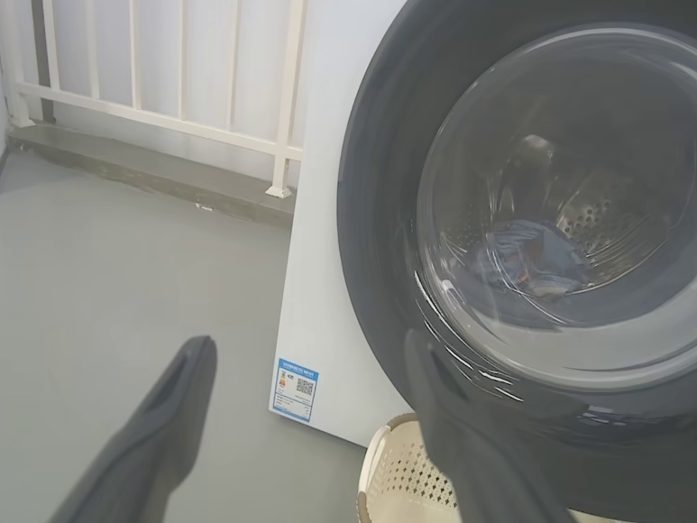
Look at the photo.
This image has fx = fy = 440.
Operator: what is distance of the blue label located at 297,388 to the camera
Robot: The blue label located at 297,388 sits about 26.7 in away.
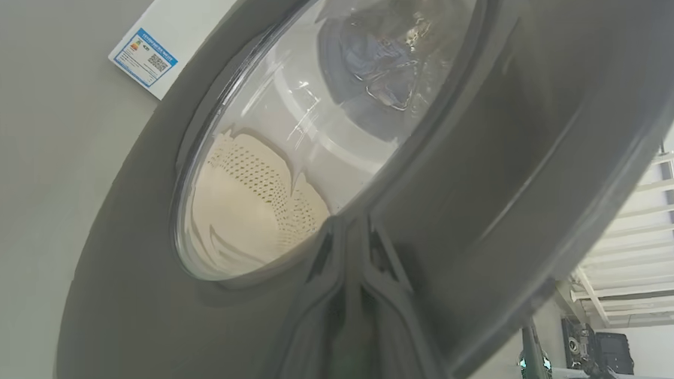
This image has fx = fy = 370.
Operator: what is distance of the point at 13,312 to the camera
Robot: The point at 13,312 sits about 18.8 in away.
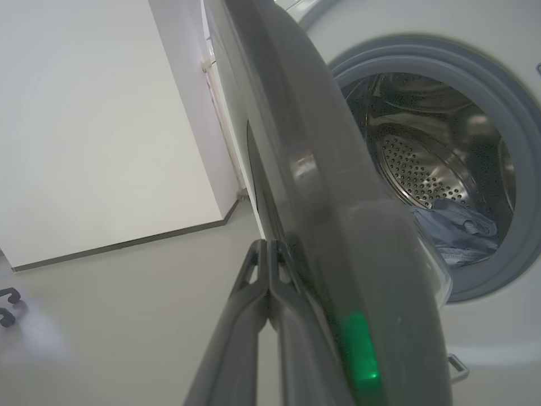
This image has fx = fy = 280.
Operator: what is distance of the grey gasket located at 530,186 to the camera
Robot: The grey gasket located at 530,186 sits about 10.2 in away.
